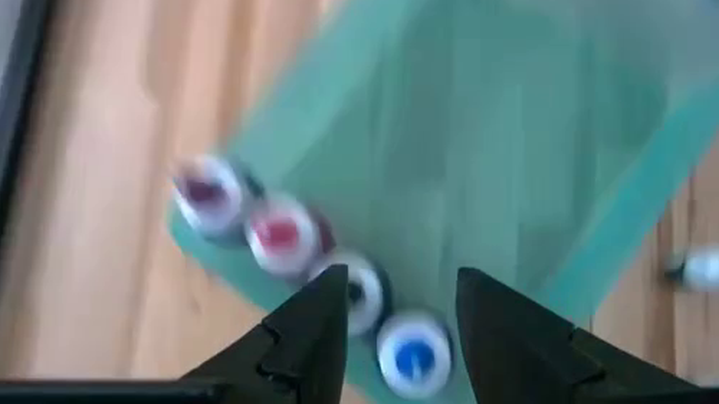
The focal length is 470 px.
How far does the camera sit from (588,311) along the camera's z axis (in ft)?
0.85

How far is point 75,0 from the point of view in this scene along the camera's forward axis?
1.113ft

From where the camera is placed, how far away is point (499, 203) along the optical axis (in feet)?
0.91

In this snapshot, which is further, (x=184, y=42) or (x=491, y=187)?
(x=184, y=42)

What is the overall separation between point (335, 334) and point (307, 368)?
0.02 metres

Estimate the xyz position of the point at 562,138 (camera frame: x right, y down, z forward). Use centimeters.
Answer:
(12.5, -3.9, 28.3)

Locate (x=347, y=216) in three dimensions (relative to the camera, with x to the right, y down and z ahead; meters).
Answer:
(-0.007, 0.009, 0.286)

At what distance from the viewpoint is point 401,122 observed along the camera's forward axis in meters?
0.29

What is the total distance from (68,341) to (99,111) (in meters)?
0.15

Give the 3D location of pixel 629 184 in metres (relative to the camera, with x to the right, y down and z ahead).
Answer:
(0.161, -0.010, 0.273)

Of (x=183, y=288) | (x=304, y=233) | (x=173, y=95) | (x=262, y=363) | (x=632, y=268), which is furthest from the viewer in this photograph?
(x=173, y=95)

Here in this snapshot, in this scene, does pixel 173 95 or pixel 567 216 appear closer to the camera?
pixel 567 216

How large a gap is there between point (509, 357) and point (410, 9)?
281 millimetres

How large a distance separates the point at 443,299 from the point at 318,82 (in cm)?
15.9

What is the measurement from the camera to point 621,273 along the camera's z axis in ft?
0.86

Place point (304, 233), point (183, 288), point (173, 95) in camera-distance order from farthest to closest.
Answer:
point (173, 95) > point (183, 288) > point (304, 233)

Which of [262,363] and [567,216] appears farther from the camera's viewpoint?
[567,216]

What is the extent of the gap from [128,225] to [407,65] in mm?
206

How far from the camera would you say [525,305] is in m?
0.08

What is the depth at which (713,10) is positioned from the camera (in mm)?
290

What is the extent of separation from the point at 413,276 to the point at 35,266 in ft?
0.79

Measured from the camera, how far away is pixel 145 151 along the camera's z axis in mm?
309

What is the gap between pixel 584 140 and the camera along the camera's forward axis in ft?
0.92
